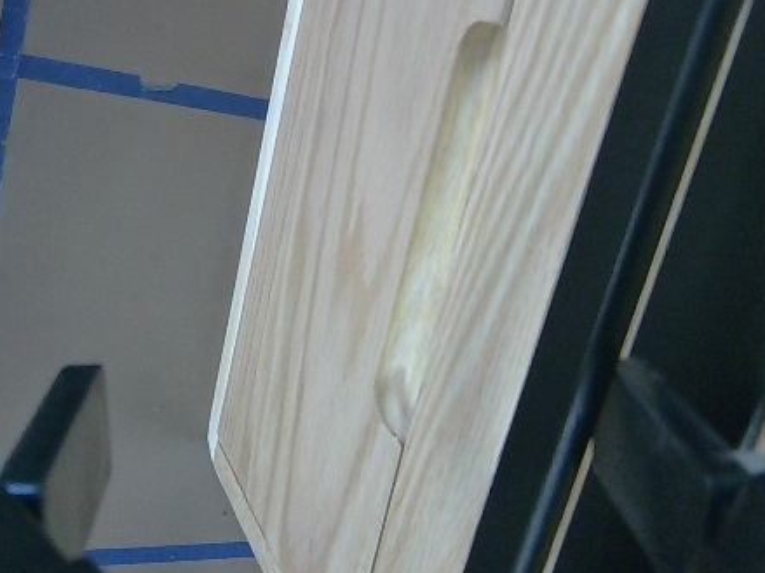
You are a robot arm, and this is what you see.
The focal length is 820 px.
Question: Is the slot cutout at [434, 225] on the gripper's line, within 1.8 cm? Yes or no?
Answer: no

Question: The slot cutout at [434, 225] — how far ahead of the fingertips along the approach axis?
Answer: 0.082 m

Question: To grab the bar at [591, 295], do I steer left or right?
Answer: right

